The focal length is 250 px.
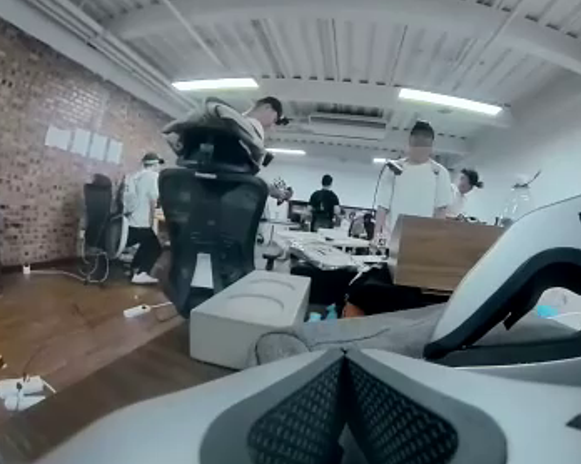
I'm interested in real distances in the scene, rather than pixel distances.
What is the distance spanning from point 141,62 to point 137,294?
8.674 ft

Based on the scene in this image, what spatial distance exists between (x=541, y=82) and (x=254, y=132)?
365.2 centimetres

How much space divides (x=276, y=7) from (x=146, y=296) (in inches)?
114.38

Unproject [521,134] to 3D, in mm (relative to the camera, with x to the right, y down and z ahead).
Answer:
(3284, -1416, 2518)

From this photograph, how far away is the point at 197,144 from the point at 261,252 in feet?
1.954

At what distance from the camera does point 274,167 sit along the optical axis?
15.540 ft

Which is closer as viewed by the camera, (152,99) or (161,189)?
(161,189)

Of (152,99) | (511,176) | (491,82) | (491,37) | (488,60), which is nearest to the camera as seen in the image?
(491,37)

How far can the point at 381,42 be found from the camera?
7.477 ft

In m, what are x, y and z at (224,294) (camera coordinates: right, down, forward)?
(-0.092, 0.086, 0.351)

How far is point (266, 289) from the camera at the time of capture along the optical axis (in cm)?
39.7

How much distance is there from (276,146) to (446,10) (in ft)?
11.851

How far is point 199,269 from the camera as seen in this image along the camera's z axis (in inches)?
45.64

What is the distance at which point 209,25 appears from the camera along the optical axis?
244.9cm

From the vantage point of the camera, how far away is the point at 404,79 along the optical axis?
9.526 ft

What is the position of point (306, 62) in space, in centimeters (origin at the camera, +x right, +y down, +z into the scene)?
(13.6, -229.9, 301.9)

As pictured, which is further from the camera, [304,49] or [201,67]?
[201,67]

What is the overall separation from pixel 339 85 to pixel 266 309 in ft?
12.536

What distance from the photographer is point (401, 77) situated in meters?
2.882

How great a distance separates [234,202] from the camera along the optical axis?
3.643ft

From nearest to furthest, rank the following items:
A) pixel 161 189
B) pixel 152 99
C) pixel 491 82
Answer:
pixel 161 189 → pixel 491 82 → pixel 152 99

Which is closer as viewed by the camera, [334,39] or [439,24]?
[439,24]

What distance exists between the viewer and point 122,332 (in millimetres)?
1719
